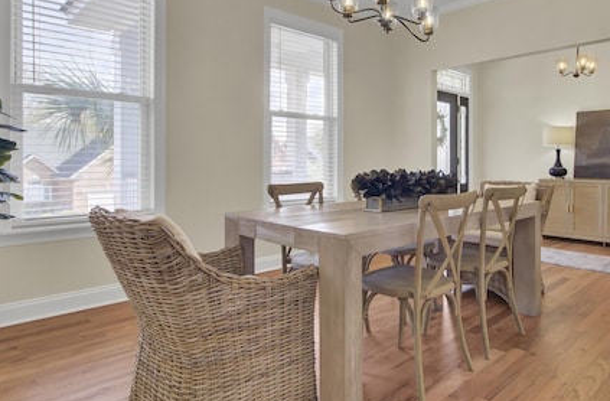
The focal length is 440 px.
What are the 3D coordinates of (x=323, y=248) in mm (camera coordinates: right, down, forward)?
(82, 191, 1792)

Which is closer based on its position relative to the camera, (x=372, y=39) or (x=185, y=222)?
(x=185, y=222)

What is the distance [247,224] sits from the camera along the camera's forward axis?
7.35 ft

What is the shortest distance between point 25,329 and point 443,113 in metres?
5.43

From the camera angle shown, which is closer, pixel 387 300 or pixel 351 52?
pixel 387 300

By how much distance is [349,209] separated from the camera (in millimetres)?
2622

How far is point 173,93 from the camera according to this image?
3.64m

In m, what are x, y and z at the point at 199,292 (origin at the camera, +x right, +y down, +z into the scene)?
(-0.33, 0.29, 1.50)

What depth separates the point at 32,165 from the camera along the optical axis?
10.2 ft

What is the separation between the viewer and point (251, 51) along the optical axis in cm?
405

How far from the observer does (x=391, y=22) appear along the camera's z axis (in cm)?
252

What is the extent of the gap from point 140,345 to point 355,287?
2.92 ft

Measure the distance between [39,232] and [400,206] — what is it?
236cm

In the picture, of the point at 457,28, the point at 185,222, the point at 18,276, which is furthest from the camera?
the point at 457,28

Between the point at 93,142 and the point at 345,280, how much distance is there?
243 centimetres

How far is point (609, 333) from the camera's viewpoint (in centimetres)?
252

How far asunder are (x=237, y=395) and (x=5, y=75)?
2.54m

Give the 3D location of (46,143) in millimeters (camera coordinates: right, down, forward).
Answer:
(-1684, -385, 3146)

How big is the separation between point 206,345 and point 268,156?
9.21 ft

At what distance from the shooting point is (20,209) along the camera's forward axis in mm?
3085

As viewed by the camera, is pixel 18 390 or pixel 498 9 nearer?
pixel 18 390

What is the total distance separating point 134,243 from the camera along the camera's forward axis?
1.44 metres

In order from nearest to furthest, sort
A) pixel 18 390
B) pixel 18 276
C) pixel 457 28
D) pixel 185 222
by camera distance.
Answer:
pixel 18 390, pixel 18 276, pixel 185 222, pixel 457 28
